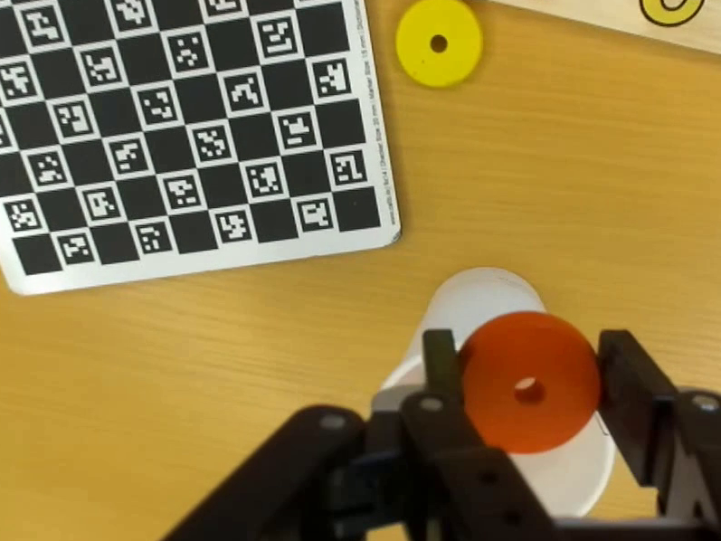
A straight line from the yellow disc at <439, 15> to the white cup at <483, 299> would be 12.0 cm long.
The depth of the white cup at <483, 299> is 28.3 cm.
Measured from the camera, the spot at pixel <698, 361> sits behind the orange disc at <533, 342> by 16.0 cm.
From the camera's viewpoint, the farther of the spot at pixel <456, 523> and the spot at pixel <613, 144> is the spot at pixel <613, 144>.
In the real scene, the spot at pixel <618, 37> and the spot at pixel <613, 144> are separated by 4.5 cm, point to point.
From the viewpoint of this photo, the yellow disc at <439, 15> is 27.5 cm away.
